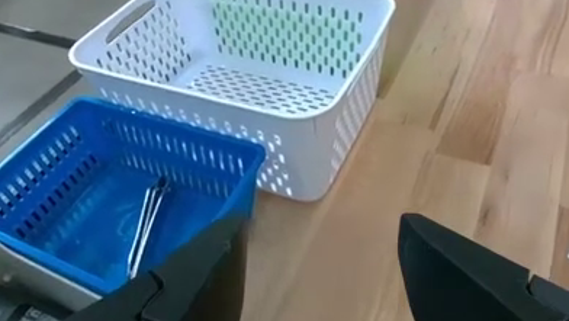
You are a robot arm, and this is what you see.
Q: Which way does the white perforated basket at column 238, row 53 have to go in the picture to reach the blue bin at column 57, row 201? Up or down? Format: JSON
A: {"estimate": "down"}
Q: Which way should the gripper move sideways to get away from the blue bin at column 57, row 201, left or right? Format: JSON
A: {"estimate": "right"}
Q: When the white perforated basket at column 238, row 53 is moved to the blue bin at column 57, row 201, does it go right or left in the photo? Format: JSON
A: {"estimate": "left"}
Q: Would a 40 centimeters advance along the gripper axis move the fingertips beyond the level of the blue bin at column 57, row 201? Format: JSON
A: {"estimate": true}
